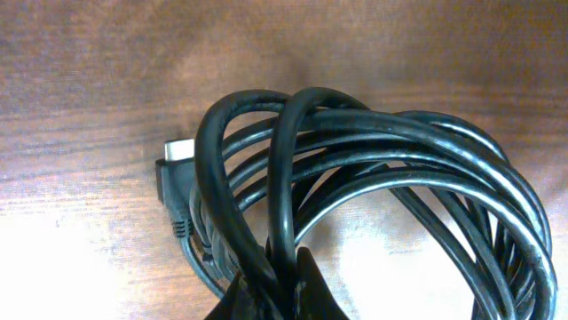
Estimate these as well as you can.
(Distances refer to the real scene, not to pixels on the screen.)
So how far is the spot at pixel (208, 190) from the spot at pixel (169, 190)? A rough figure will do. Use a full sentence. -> The spot at pixel (208, 190) and the spot at pixel (169, 190) sit about 73 millimeters from each other.
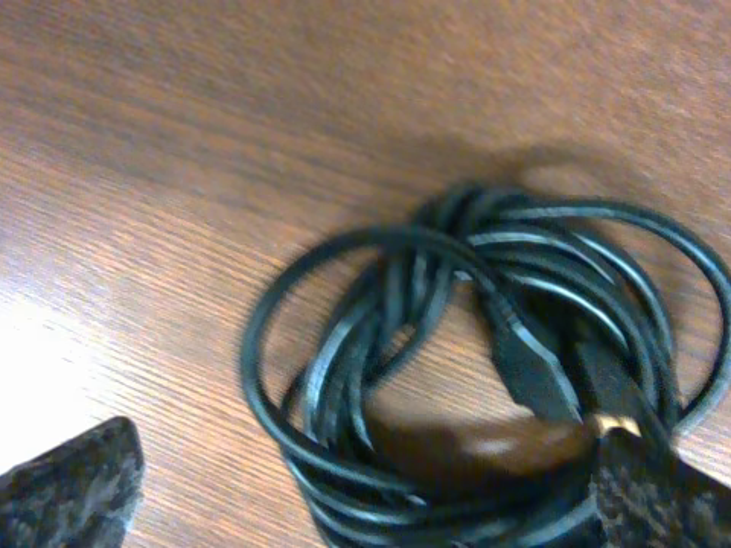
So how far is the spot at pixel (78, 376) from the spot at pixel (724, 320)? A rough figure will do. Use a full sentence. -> The spot at pixel (78, 376) and the spot at pixel (724, 320) sit about 206 millimeters from each other.
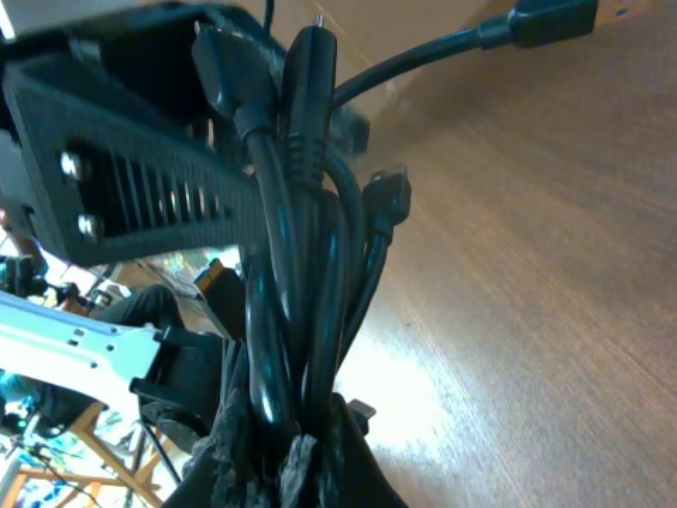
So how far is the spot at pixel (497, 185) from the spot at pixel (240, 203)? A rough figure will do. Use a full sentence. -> The spot at pixel (497, 185) and the spot at pixel (240, 203) sit about 414 millimeters from each other.
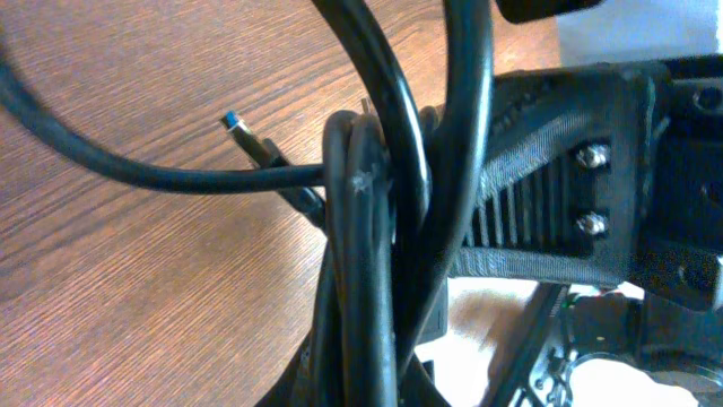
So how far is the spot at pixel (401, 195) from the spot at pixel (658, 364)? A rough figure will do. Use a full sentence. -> The spot at pixel (401, 195) and the spot at pixel (658, 364) sit about 337 millimeters from each other.
